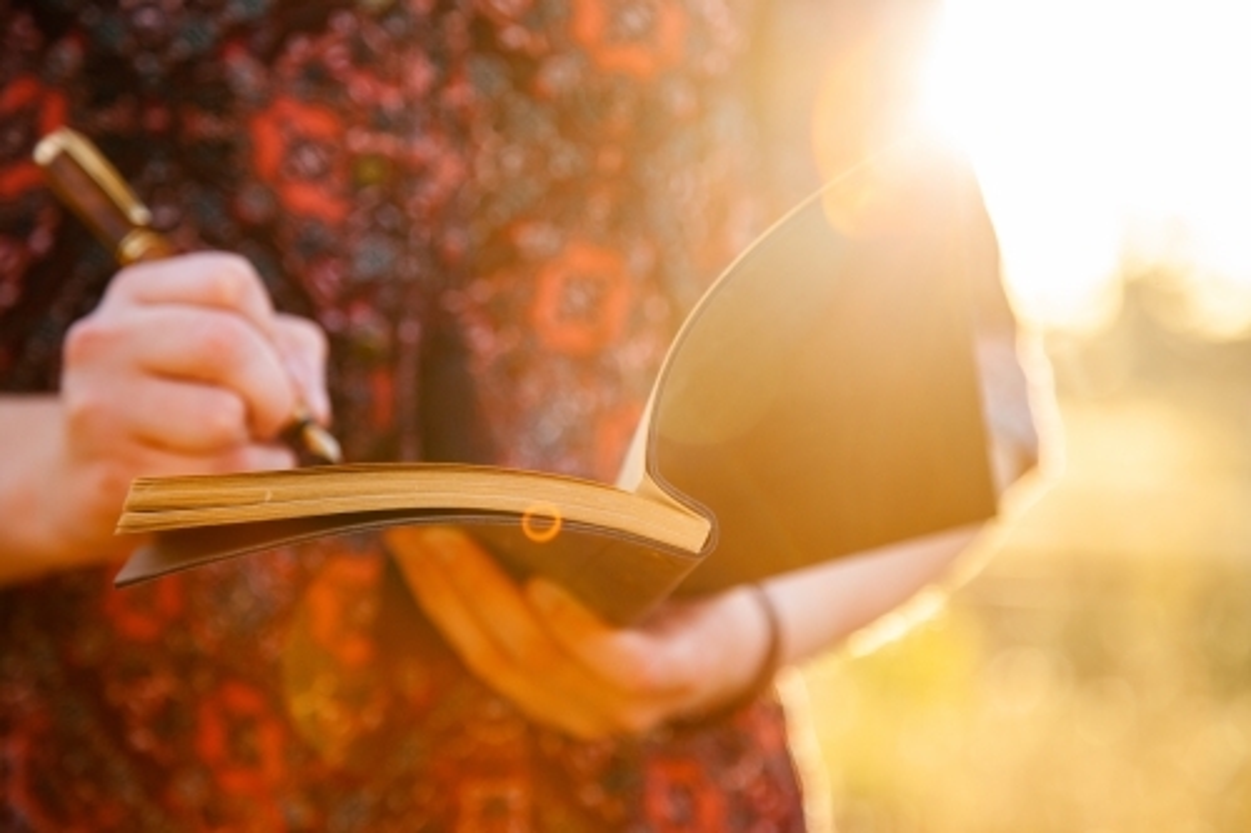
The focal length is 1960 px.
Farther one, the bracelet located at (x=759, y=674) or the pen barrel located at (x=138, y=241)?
The bracelet
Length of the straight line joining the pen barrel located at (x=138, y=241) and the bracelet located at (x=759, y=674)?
28.0 cm
